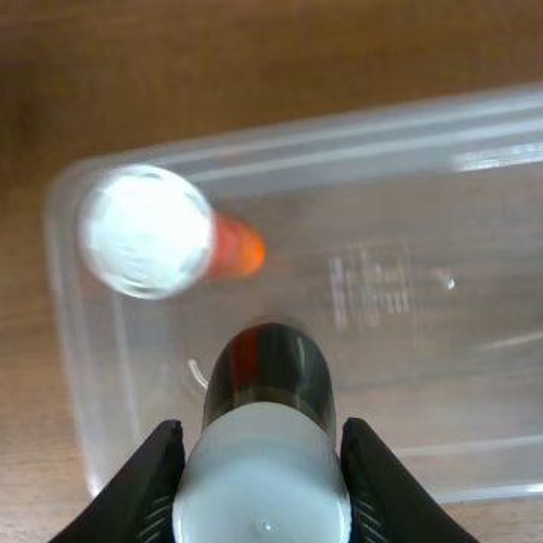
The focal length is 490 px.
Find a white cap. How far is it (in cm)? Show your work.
Pixel: (261, 495)
Endpoints: (184, 472), (340, 472)
Size in the image = 340 - 184 = 156 px
Real size ≈ 2.5 cm
Depth = focal length * real size / size in the image = 490 * 2.5 / 156 = 7.9 cm
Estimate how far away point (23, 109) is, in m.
0.275
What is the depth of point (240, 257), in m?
0.193
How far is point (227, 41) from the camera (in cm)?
26.4
